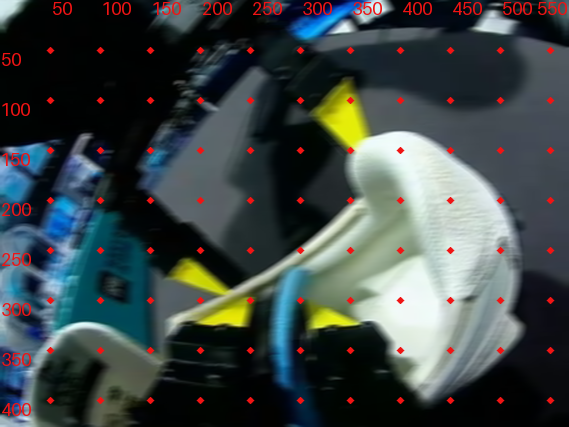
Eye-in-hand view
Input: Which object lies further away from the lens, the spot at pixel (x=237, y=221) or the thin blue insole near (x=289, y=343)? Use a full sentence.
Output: Between the thin blue insole near (x=289, y=343) and the spot at pixel (x=237, y=221), the one that lies farther from the camera is the spot at pixel (x=237, y=221).
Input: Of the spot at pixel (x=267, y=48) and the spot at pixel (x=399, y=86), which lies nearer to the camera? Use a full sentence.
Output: For the spot at pixel (x=267, y=48) versus the spot at pixel (x=399, y=86), closer to the camera is the spot at pixel (x=267, y=48).
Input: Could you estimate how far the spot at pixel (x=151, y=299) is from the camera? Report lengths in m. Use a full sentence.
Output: Measured from the camera, the spot at pixel (x=151, y=299) is 0.399 metres away.
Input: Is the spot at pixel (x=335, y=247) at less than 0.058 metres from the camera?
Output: No
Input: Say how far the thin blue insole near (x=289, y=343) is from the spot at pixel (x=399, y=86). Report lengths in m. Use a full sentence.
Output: The real-world distance between the thin blue insole near (x=289, y=343) and the spot at pixel (x=399, y=86) is approximately 0.277 metres.
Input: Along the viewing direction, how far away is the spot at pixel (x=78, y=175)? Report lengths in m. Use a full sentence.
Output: Relative to the camera, the spot at pixel (x=78, y=175) sits at a depth of 4.461 metres.
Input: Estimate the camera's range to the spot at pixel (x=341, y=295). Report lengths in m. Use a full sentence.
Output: In this image, the depth of the spot at pixel (x=341, y=295) is roughly 0.126 metres.
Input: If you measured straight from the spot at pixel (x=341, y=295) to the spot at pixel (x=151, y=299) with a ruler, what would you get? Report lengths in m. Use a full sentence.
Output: The spot at pixel (x=341, y=295) and the spot at pixel (x=151, y=299) are 0.392 metres apart.
